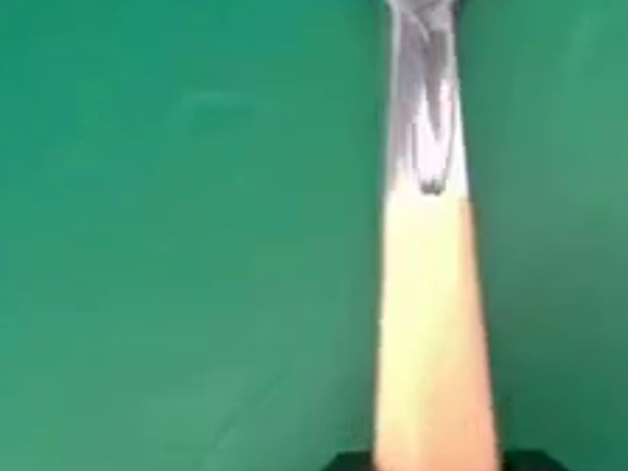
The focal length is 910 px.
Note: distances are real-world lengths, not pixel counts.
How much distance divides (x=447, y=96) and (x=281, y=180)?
2.1 centimetres

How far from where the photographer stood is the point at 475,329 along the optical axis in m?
0.10

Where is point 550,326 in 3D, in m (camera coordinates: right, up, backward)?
(0.027, -0.011, -0.103)

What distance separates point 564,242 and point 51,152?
6.3 centimetres

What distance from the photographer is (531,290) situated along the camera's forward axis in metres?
0.10

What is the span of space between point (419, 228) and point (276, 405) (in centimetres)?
2.6

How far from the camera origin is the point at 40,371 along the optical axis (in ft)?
0.36

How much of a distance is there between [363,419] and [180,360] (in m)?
0.02

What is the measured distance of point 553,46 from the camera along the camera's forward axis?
109mm

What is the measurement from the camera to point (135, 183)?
11.2 centimetres

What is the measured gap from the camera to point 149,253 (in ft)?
0.36

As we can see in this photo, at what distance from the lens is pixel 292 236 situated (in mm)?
107

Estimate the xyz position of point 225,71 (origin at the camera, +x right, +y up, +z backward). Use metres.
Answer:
(-0.010, 0.019, -0.113)

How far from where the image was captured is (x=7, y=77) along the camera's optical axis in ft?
0.38

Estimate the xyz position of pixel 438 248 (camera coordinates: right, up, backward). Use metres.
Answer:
(0.014, -0.002, -0.100)

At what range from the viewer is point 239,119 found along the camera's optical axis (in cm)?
11.1

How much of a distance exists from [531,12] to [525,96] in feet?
0.03
